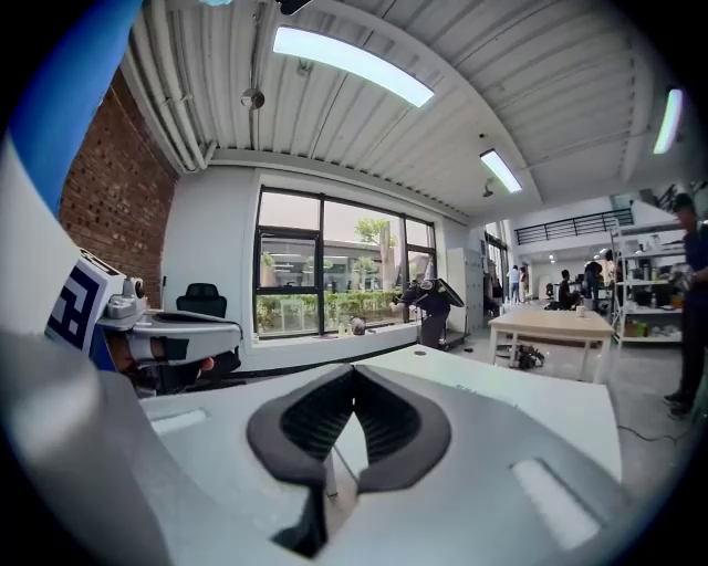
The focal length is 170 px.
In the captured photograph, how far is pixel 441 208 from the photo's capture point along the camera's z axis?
3260 mm

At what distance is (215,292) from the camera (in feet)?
4.656

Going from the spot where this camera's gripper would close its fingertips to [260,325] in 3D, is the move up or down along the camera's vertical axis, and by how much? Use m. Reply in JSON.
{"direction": "down", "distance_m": 0.533}

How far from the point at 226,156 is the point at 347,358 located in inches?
125.74

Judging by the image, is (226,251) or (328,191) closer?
(226,251)

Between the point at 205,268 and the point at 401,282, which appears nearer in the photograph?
the point at 205,268

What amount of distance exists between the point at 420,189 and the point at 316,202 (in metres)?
1.931

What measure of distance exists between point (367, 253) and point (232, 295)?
214.7cm

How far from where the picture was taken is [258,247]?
2.021 m

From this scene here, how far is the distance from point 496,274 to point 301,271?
486.8cm

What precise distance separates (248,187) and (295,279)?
55.02 inches

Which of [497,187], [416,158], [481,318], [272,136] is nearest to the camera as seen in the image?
[272,136]

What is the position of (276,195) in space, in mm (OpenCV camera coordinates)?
(-1199, -1314, 2186)

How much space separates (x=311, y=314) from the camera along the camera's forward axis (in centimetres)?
240.4

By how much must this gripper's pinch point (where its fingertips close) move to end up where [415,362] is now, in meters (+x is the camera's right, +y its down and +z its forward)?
(0.248, 0.270, 0.514)

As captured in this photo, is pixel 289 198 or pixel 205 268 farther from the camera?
pixel 289 198

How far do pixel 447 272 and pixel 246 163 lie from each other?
395.6 centimetres

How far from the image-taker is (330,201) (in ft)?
8.470

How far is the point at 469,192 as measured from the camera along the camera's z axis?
2.698 meters

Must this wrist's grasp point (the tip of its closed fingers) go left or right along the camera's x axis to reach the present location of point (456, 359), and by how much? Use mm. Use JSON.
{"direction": "right", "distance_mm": 421}

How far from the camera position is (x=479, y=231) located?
426.8 centimetres

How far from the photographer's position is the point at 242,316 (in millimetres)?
1700

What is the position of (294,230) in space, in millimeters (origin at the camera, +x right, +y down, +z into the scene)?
(-889, -759, 2275)

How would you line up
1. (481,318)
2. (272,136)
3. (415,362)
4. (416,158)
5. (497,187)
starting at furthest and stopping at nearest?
1. (481,318)
2. (497,187)
3. (416,158)
4. (272,136)
5. (415,362)

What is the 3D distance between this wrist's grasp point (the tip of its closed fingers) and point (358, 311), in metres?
2.704

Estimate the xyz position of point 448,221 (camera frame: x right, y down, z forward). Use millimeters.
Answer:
(2166, -1437, 3493)

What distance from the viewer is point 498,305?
3.825m
